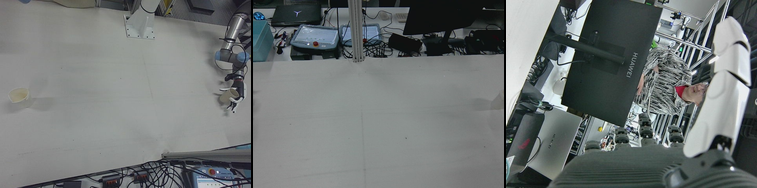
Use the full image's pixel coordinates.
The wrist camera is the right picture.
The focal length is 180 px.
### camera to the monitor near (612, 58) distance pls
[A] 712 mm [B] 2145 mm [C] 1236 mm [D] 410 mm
[A] 712 mm

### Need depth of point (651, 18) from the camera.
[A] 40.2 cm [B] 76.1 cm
[B] 76.1 cm

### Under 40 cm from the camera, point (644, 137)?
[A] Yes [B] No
[A] Yes

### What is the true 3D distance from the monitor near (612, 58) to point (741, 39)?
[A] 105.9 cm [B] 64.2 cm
[B] 64.2 cm

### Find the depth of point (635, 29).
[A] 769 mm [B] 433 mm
[A] 769 mm

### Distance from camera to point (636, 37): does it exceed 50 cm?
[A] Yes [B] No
[A] Yes

